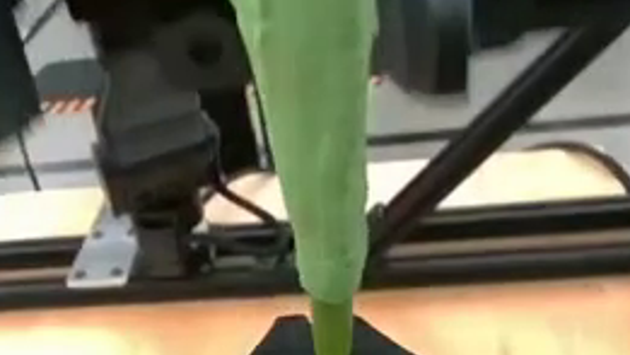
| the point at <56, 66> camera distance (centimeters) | 332.6 |
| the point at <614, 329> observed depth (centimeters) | 52.4 |
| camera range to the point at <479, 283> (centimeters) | 57.6 |
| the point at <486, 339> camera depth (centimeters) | 52.9 |
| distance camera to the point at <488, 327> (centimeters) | 53.8 |
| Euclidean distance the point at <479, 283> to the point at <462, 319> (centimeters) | 4.0 |
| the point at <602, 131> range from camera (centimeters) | 234.6 |
